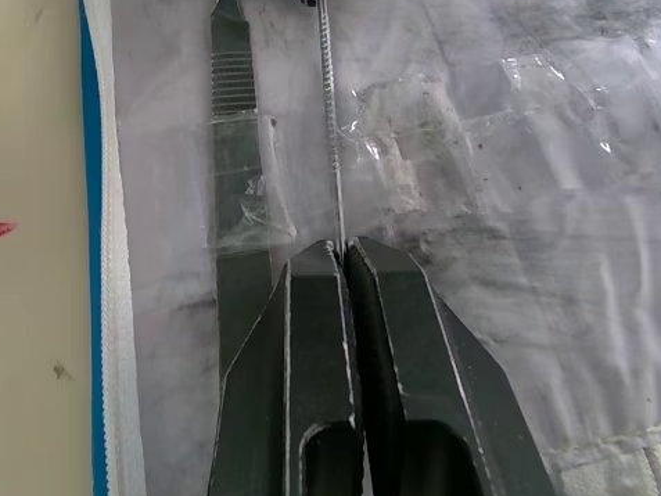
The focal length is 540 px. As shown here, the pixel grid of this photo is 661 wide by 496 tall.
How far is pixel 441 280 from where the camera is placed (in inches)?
4.13

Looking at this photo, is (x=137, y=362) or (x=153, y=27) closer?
(x=137, y=362)

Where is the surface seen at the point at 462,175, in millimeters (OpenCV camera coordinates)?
(26, -15, 109)

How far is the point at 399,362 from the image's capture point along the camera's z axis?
0.065 metres

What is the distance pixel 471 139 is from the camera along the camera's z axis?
0.368 ft

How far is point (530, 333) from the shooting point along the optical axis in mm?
102

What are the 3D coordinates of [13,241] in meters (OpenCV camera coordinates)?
(-0.065, -0.001, 0.107)

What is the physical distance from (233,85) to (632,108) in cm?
8.4

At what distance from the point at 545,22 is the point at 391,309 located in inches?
3.50

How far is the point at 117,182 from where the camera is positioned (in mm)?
108

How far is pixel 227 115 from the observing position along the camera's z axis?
0.365 ft

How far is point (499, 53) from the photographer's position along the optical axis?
0.121 meters

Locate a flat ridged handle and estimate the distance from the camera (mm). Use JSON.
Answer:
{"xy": [239, 157], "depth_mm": 108}

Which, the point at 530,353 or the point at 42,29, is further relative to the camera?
the point at 42,29

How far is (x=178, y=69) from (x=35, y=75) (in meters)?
0.035

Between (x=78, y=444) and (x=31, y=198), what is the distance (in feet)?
0.168

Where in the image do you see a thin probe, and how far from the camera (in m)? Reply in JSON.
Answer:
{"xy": [329, 114], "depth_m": 0.113}

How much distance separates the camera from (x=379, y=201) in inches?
4.22
